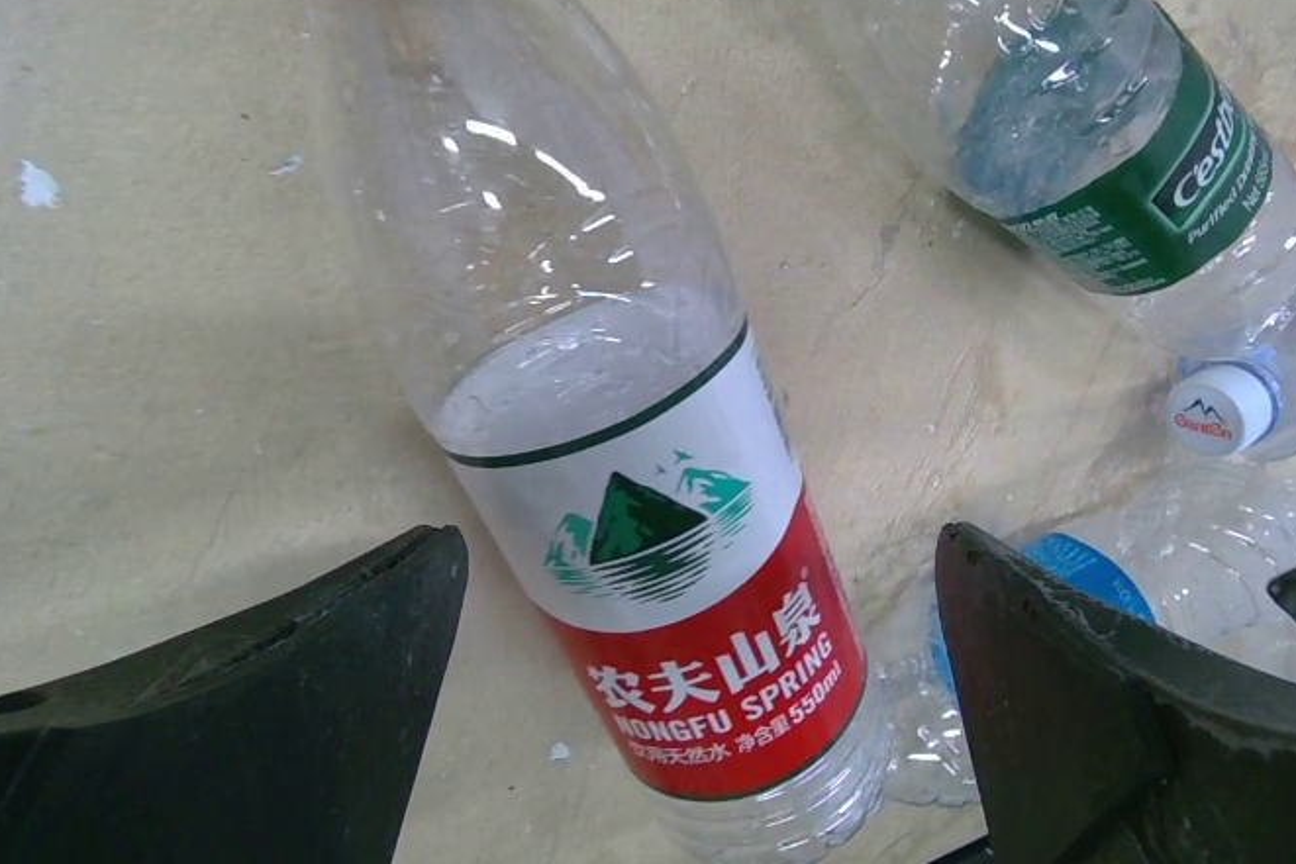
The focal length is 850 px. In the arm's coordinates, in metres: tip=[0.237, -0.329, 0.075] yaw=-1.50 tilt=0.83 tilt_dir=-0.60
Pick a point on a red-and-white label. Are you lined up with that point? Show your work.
Red-and-white label: at (649, 522)
Going straight down, the gripper lands at: (697, 539)
Gap right in the image: about -0.009 m
Gap up in the image: about 0.005 m
Image right, in the arm's axes = (cos(yaw), sin(yaw)) = (cos(-1.50), sin(-1.50)) = (0.071, -0.997)
Image up, in the arm's axes = (-sin(yaw), cos(yaw)) = (0.997, 0.071)
Move = gap right * image right + gap up * image up = -0.009 * (0.071, -0.997) + 0.005 * (0.997, 0.071) = (0.004, 0.009) m
Target = tip + move = (0.237, -0.329) + (0.004, 0.009) = (0.241, -0.320) m
Distance to move = sqrt(0.004^2 + 0.009^2) = 0.010 m
Lined up (within 0.02 m)? 0.010 < 0.02, so yes
